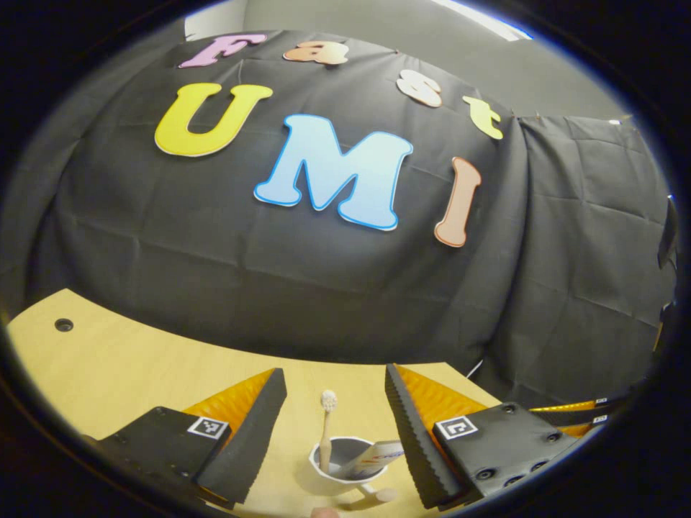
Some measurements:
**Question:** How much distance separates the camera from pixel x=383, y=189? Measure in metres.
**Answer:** 0.669 m

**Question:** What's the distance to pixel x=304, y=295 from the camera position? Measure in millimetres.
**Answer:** 646 mm

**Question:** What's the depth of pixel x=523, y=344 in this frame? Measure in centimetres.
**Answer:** 69.1 cm

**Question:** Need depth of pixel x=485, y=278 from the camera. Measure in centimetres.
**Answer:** 85.6 cm

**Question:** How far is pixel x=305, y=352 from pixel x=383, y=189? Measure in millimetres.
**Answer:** 630 mm

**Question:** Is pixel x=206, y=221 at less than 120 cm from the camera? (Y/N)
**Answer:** Y

